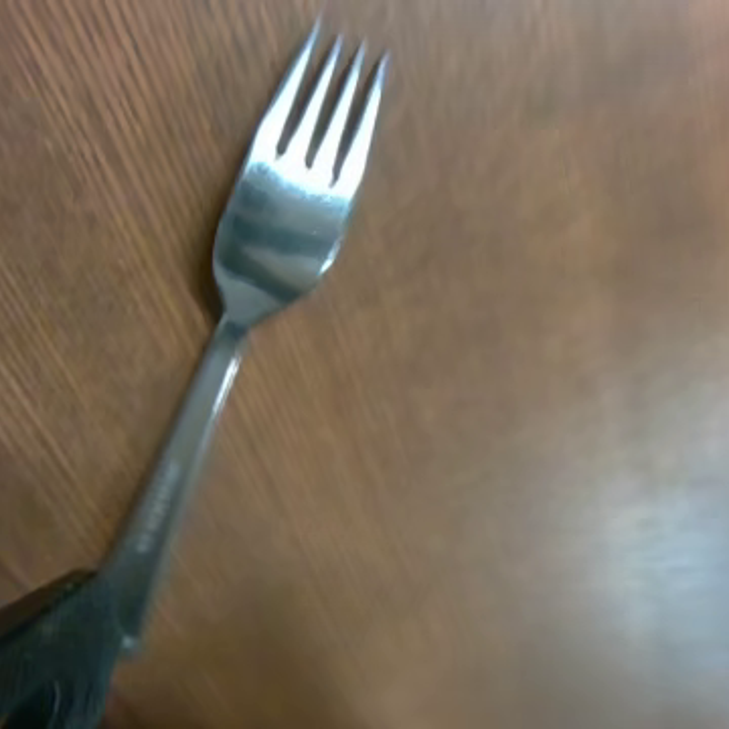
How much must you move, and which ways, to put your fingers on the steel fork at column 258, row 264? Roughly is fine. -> left by 4 centimeters, up by 3 centimeters and forward by 8 centimeters
